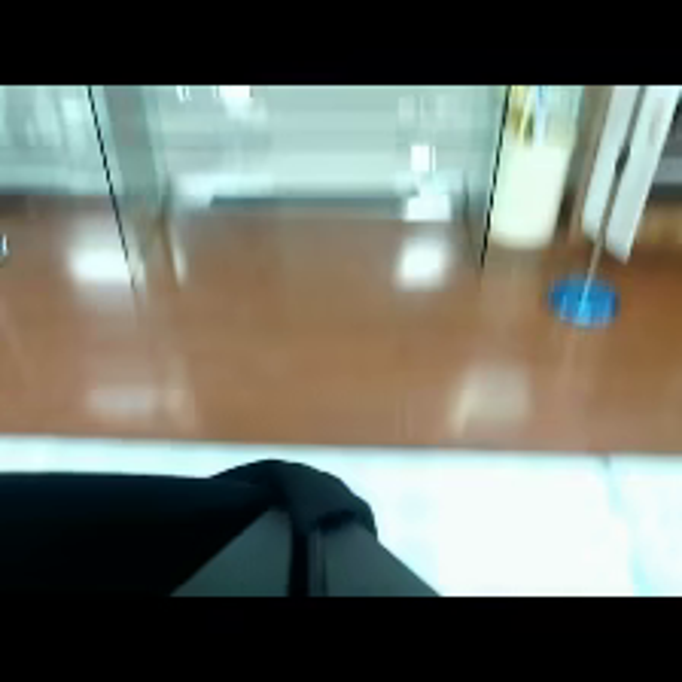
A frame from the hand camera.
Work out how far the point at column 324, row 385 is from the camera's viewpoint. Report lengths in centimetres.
87.2 cm, roughly.
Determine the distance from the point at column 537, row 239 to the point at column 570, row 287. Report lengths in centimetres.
approx 14.1 cm
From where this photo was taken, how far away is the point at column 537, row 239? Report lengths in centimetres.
Around 110.9 cm.
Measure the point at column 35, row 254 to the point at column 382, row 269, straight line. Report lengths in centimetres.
Estimated: 55.4 cm.
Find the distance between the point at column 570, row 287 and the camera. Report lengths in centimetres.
100.2 cm or so.
